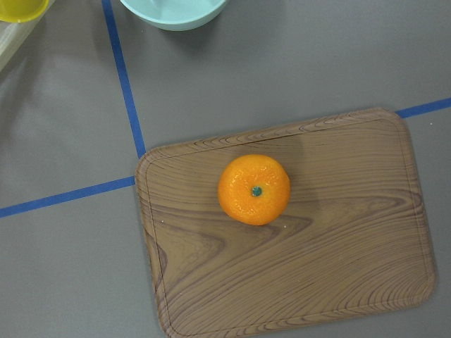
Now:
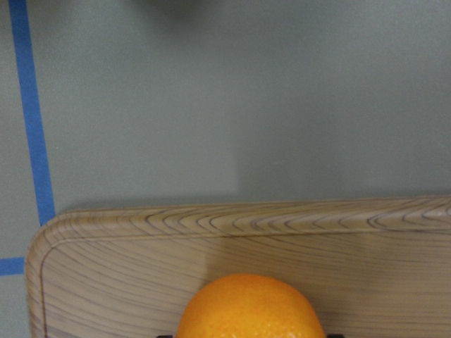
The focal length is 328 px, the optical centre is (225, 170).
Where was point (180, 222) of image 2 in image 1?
[211, 142]
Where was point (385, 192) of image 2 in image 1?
[307, 117]
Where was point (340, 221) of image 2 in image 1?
[286, 131]
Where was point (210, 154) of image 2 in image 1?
[221, 110]
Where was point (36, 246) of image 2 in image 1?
[141, 165]
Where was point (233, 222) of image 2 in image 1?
[236, 138]
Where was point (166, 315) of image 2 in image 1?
[210, 188]
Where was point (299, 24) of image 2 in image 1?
[254, 45]
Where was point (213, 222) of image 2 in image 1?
[227, 140]
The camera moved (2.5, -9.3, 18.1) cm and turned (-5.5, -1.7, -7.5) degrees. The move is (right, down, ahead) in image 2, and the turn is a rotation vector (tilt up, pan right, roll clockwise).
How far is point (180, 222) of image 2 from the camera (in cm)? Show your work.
Match in image 1: (211, 142)
Lens distortion: small
Without the rotation = (211, 142) rotated by (5.5, 1.7, 7.5) degrees = (226, 109)
Disparity in y = 109 - 222 = -113 px
Pixels from centre = 109 - 170 = -61 px
Depth = (focal length · move down - pixels from centre · move ahead) / disparity = (328 · (-9.3) - (-61) · 18.1) / (-113) = (-3050.4 - (-1104.1)) / (-113) = -1946.3 / (-113) = 17.2 cm
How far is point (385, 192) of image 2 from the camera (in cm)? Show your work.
Match in image 1: (307, 117)
Lens distortion: small
Without the rotation = (307, 117) rotated by (5.5, 1.7, 7.5) degrees = (328, 96)
Disparity in y = 96 - 192 = -96 px
Pixels from centre = 96 - 170 = -74 px
Depth = (focal length · move down - pixels from centre · move ahead) / disparity = (328 · (-9.3) - (-74) · 18.1) / (-96) = (-3050.4 - (-1339.4)) / (-96) = -1711 / (-96) = 17.8 cm
